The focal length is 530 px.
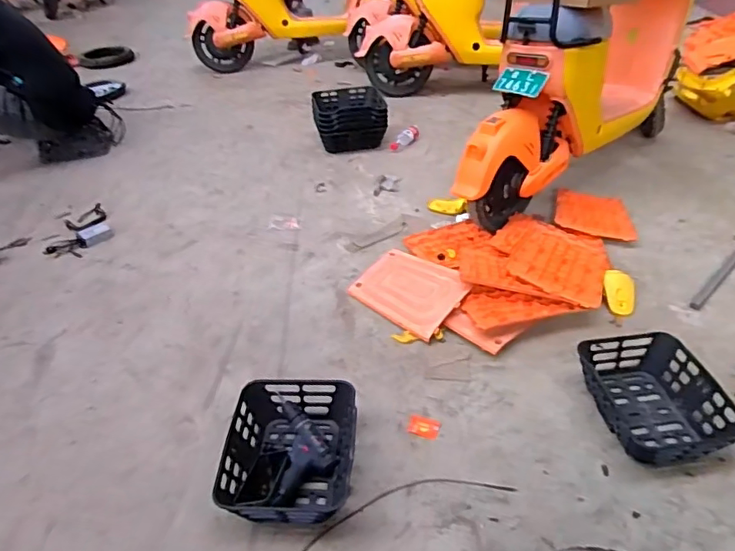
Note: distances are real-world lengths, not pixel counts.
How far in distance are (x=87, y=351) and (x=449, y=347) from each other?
1034 millimetres

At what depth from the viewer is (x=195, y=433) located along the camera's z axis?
1274mm

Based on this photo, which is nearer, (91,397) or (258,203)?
(91,397)

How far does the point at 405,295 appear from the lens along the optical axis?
156.2 cm

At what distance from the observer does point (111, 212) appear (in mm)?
2199

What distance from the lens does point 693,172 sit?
2.13 metres

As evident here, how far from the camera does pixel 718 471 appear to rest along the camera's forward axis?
3.849 feet

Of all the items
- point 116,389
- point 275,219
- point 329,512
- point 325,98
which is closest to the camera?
point 329,512

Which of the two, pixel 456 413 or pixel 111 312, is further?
pixel 111 312

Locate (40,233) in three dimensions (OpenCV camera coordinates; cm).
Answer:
(-128.2, -16.5, 206.3)

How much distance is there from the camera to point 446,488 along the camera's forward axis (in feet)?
3.67

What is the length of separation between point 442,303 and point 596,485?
0.60 meters

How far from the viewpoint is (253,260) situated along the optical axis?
1.71m

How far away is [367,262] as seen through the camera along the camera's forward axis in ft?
5.75

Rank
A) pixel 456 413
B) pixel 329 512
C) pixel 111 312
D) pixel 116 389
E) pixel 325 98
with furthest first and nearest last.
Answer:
pixel 325 98, pixel 111 312, pixel 116 389, pixel 456 413, pixel 329 512

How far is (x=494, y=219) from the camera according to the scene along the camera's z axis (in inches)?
71.48

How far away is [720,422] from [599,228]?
0.82 meters

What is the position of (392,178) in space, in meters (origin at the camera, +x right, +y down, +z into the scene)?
(0.101, -0.400, 2.162)

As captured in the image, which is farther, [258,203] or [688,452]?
[258,203]

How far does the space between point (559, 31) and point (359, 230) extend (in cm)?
87.6

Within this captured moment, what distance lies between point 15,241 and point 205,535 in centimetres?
157.5

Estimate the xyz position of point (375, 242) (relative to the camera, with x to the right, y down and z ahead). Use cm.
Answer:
(2.7, -11.7, 183.3)

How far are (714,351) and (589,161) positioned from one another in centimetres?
91.7
